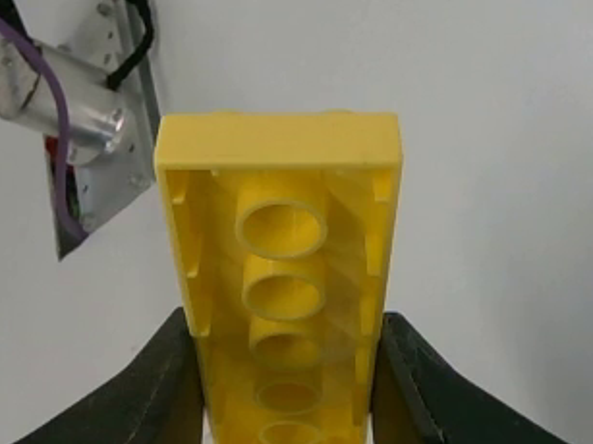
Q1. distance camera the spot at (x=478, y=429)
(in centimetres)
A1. The spot at (x=478, y=429) is at a depth of 8.7 cm.

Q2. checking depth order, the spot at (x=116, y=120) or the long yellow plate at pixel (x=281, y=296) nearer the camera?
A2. In the comparison between the spot at (x=116, y=120) and the long yellow plate at pixel (x=281, y=296), the closer to the camera is the long yellow plate at pixel (x=281, y=296).

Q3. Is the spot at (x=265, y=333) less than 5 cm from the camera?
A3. No.

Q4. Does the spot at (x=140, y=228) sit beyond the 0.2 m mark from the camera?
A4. Yes.

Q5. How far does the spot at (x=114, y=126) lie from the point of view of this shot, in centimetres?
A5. The distance from the camera to the spot at (x=114, y=126) is 59.1 cm.

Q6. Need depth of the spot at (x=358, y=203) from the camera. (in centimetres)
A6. Seen from the camera, the spot at (x=358, y=203) lies at a depth of 10.4 cm.

